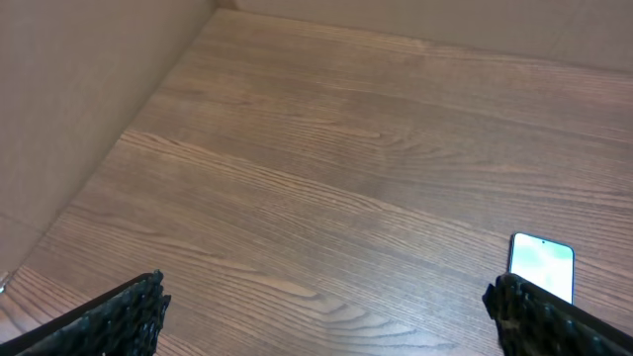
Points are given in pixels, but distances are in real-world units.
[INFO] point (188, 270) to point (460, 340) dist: 383 millimetres.
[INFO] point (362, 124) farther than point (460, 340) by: 170 millimetres.
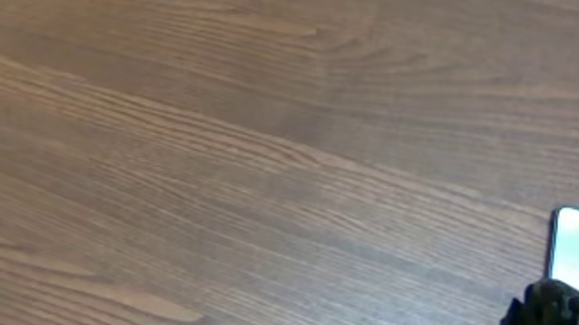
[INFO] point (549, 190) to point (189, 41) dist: 336 millimetres.
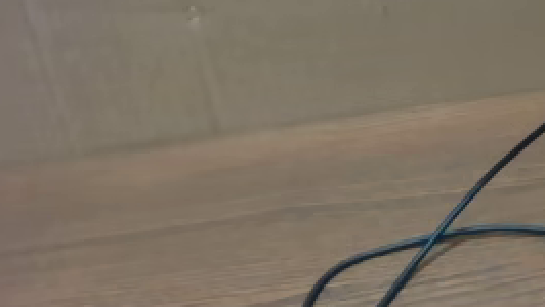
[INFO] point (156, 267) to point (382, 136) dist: 220 millimetres.
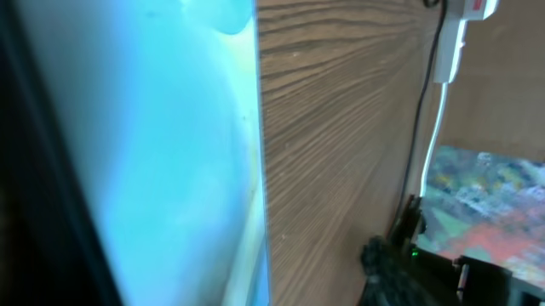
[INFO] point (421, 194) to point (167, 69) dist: 630 millimetres.
